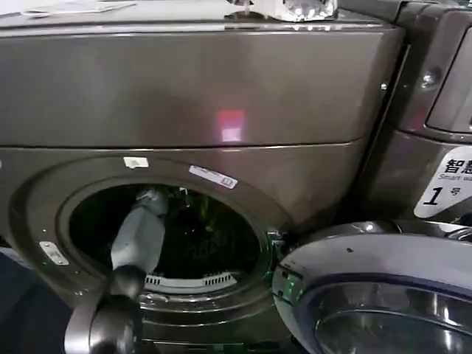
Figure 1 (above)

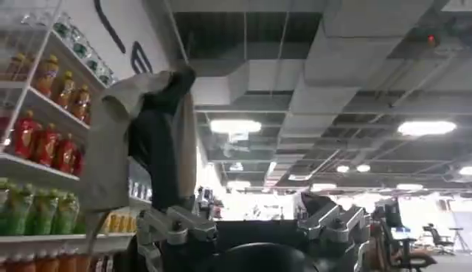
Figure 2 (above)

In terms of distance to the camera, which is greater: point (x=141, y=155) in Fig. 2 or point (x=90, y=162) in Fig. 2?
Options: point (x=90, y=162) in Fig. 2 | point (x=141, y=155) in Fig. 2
point (x=141, y=155) in Fig. 2

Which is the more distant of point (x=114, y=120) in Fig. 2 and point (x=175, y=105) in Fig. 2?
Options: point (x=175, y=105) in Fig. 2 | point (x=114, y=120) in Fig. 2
point (x=175, y=105) in Fig. 2

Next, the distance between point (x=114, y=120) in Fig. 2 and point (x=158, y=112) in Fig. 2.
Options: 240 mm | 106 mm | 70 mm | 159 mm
70 mm

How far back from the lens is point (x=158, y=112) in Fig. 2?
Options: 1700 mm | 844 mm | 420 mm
420 mm

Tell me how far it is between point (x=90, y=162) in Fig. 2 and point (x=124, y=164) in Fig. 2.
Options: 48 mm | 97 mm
48 mm

